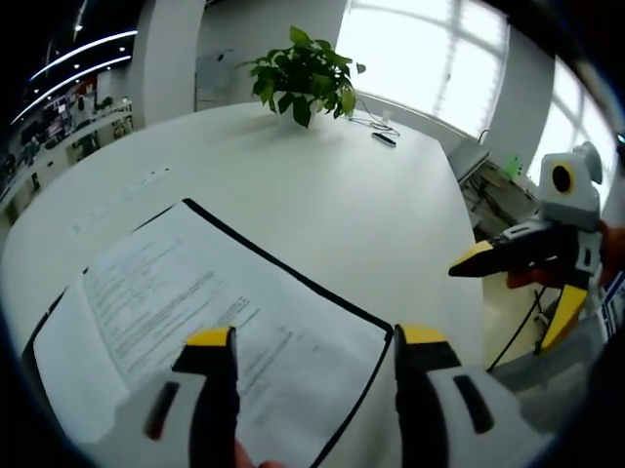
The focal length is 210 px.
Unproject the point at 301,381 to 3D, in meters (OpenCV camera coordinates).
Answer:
(-0.010, 0.107, 0.121)

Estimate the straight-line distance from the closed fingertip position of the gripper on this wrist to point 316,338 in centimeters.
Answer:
4.1

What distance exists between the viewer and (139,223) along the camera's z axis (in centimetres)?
21.1

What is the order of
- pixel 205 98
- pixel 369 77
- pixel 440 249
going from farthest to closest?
pixel 205 98 → pixel 369 77 → pixel 440 249

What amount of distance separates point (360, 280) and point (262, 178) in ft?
0.777

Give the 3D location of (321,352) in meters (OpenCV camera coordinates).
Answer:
(0.005, 0.091, 0.140)

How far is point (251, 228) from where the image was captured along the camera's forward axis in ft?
0.803

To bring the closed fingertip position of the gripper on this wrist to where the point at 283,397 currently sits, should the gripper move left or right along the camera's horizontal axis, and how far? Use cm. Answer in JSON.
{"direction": "left", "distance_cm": 2.5}

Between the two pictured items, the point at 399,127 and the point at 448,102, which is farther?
the point at 448,102

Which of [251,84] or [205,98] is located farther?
[205,98]

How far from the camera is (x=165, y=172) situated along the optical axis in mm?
318

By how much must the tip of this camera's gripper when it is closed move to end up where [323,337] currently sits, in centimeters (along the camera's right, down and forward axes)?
(0.3, 2.4, 3.4)

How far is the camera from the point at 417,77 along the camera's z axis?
1.424 m

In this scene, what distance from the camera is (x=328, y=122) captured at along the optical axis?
2.615 feet

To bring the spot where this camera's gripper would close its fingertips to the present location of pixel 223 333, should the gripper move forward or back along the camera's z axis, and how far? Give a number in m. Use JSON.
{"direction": "back", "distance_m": 0.026}

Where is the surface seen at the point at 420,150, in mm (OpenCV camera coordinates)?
(470, -373, 779)

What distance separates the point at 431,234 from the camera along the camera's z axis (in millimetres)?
305

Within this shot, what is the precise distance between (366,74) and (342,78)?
1.668 metres

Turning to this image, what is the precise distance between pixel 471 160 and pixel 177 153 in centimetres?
95.6

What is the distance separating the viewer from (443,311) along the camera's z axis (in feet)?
0.643

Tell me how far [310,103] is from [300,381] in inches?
25.14

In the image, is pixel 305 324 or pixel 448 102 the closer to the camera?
pixel 305 324

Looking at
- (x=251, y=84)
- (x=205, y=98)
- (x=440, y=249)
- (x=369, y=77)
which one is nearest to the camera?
(x=440, y=249)

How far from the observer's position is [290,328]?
0.501 ft

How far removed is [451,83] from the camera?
127.7 cm

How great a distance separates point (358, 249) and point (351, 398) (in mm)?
173

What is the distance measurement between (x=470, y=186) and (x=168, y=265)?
7.749 feet
